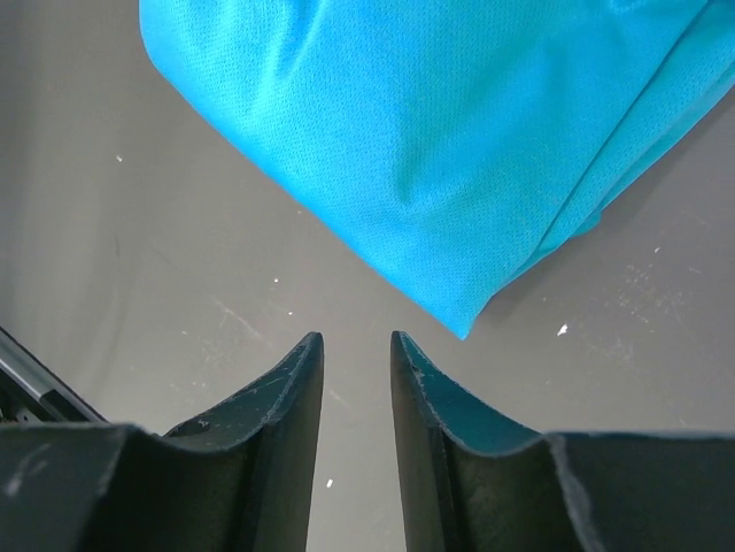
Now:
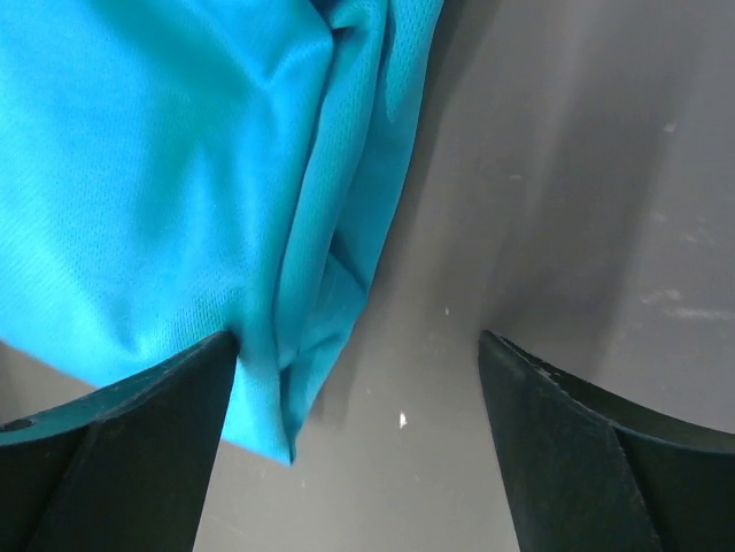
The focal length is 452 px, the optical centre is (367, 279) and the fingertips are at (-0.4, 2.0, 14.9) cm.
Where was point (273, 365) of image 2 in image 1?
[533, 247]
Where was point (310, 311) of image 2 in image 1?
[584, 214]
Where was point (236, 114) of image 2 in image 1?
[583, 26]
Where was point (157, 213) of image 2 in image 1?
[486, 87]
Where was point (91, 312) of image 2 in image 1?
[389, 153]
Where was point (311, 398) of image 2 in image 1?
[494, 294]
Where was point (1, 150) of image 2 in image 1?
out of view
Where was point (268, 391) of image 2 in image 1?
[505, 267]
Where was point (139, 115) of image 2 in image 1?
out of view
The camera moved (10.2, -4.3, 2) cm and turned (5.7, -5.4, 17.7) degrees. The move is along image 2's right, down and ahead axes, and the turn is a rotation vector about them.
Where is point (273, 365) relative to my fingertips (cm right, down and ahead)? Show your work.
In image 1: (533, 247)
Lens distortion: small
Corrected for the turn = (533, 247) rotated by (-5.7, 5.4, -17.7) degrees = (570, 234)
Parallax in x = 570 - 273 = 297 px
Pixels from centre = 570 - 367 = 203 px
Depth = (focal length * move right - pixels from centre * move ahead) / parallax = (452 * 10.2 - 203 * 2) / 297 = (4610.4 - 406) / 297 = 4204.4 / 297 = 14.2 cm
Right of the camera = (x - centre x) * depth / focal length = (273 - 367) * 14.2 / 452 = -3.0 cm
Down from the camera = (y - centre y) * depth / focal length = (365 - 279) * 14.2 / 452 = 2.7 cm
From the fingertips = (right, down, depth) - fingertips = (-3.0, 2.7, 14.2) - (-0.4, 2.0, 14.9) = (-2.6, 0.7, -0.7) cm
Between the fingers? maybe
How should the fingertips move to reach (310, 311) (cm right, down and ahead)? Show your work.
In image 1: (584, 214)
Lens distortion: small
Corrected for the turn = (584, 214) rotated by (-5.7, 5.4, -17.7) degrees = (609, 185)
Parallax in x = 609 - 310 = 299 px
Pixels from centre = 609 - 367 = 242 px
Depth = (focal length * move right - pixels from centre * move ahead) / parallax = (452 * 10.2 - 242 * 2) / 299 = (4610.4 - 484) / 299 = 4126.4 / 299 = 13.8 cm
Right of the camera = (x - centre x) * depth / focal length = (310 - 367) * 13.8 / 452 = -1.7 cm
Down from the camera = (y - centre y) * depth / focal length = (311 - 279) * 13.8 / 452 = 1.0 cm
From the fingertips = (right, down, depth) - fingertips = (-1.7, 1.0, 13.8) - (-0.4, 2.0, 14.9) = (-1.3, -1.0, -1.1) cm
Between the fingers? maybe
